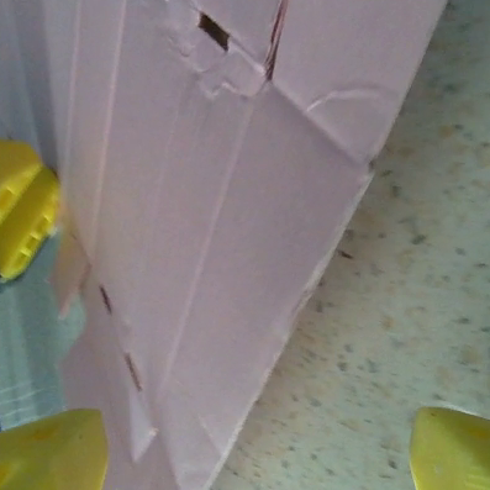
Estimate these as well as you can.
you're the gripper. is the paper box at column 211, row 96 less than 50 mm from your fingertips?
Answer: No
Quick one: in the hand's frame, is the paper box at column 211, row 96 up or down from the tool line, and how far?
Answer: Up 50 mm
